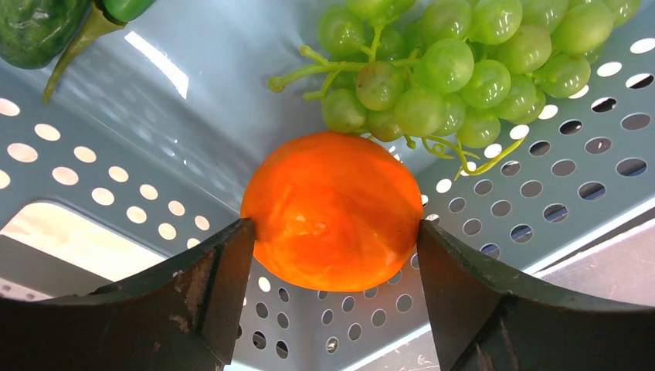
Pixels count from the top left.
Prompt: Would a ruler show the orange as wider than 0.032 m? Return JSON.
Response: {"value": true}

